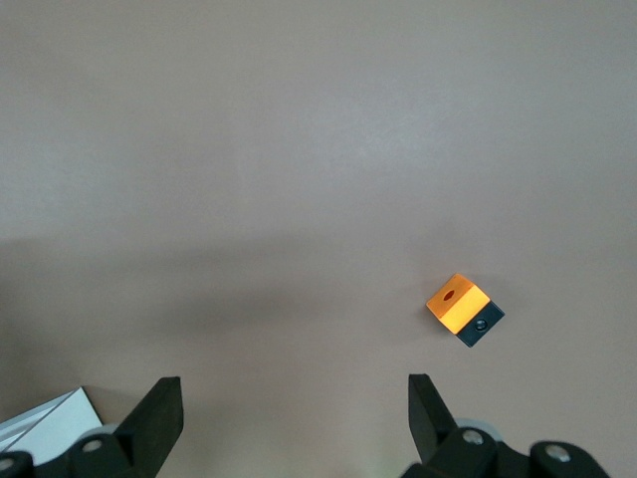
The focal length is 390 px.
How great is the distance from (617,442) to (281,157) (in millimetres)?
747

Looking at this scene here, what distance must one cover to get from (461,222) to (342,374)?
313 mm

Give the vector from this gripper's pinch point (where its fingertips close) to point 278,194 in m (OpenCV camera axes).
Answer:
(-0.055, -0.130, 0.427)

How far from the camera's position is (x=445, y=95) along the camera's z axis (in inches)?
22.32

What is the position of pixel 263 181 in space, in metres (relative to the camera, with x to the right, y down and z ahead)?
(-0.088, -0.090, 0.587)

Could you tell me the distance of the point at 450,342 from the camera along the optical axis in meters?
0.63

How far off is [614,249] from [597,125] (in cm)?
19.5

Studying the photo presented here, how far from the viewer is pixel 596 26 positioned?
551 mm

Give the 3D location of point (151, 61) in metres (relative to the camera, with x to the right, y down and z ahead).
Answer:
(-0.247, -0.262, 0.558)

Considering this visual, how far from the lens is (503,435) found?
659mm

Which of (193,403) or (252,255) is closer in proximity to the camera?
(252,255)

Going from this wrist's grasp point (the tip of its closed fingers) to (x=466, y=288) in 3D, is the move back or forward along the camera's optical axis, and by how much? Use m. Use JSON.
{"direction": "forward", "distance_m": 0.392}

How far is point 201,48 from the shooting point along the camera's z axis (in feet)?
1.82

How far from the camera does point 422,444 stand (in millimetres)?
127

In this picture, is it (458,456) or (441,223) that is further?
(441,223)

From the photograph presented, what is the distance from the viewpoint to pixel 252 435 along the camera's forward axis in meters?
0.66

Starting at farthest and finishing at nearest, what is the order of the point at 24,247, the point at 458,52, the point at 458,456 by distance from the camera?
the point at 24,247, the point at 458,52, the point at 458,456

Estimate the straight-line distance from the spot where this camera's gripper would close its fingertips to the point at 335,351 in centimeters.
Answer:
48.5

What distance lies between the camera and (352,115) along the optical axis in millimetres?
571

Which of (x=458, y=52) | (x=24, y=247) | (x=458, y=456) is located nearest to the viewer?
(x=458, y=456)

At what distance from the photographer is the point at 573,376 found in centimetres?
64.1

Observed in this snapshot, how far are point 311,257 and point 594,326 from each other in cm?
47.9

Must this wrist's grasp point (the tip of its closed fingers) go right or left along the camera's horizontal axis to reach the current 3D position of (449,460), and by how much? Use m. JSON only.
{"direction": "right", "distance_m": 0.043}

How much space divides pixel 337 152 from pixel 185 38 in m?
0.28

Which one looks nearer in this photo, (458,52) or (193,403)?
(458,52)

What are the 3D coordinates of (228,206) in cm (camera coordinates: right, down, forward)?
(-14.2, -5.2, 59.3)

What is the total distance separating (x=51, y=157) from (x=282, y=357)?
47.3 centimetres
